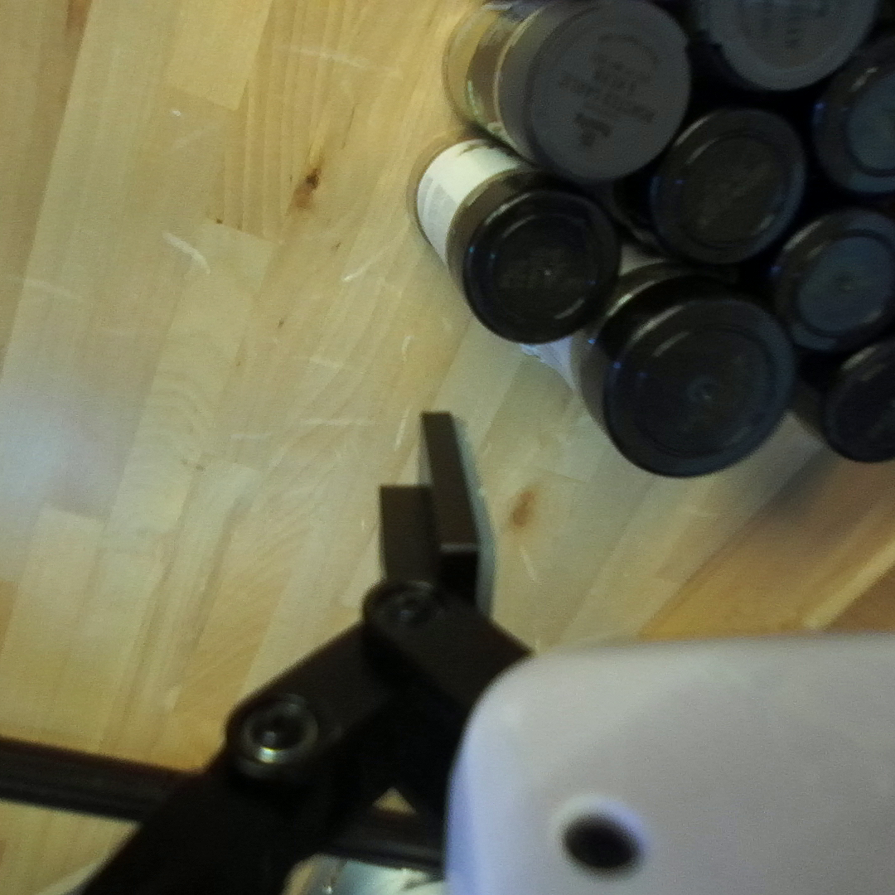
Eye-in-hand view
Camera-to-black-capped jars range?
23.4 cm.
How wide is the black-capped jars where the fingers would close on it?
5.8 cm.
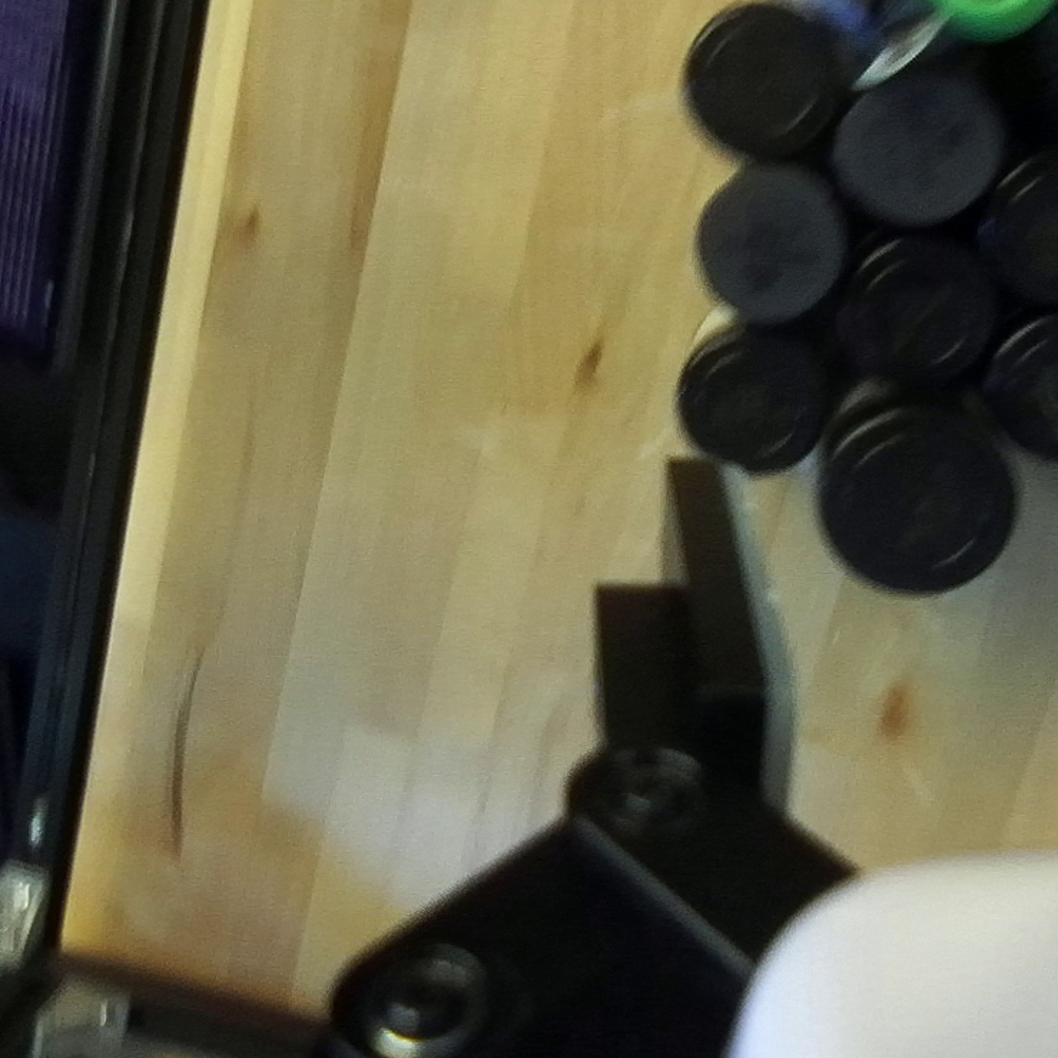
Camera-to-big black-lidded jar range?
41.7 cm.
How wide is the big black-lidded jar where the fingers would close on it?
5.5 cm.
